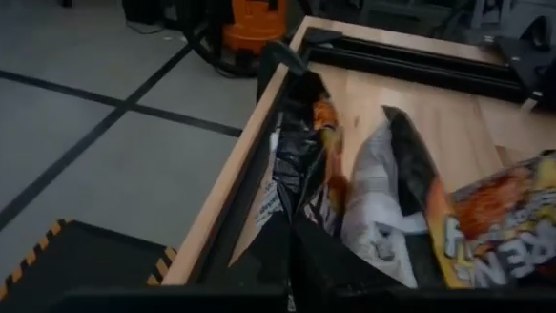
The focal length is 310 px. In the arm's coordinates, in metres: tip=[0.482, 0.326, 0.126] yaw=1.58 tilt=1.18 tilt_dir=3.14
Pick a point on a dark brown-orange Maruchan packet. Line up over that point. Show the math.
Dark brown-orange Maruchan packet: at (497, 233)
Where the gripper would land: below the image
Gap right in the image ≈ 0.109 m
Gap up in the image ≈ 0.028 m
Image right, in the arm's axes = (cos(yaw), sin(yaw)) = (cos(1.58), sin(1.58)) = (-0.009, 1.000)
Image up, in the arm's axes = (-sin(yaw), cos(yaw)) = (-1.000, -0.009)
Move = gap right × image right + gap up × image up = 0.109 × (-0.009, 1.000) + 0.028 × (-1.000, -0.009) = (-0.029, 0.109) m
Goal = tip + move = (0.482, 0.326) + (-0.029, 0.109) = (0.453, 0.435) m
Distance to move = √((-0.029)² + 0.109²) = 0.113 m
Lined up already (within 0.02 m)? 0.113 ≥ 0.02, so no
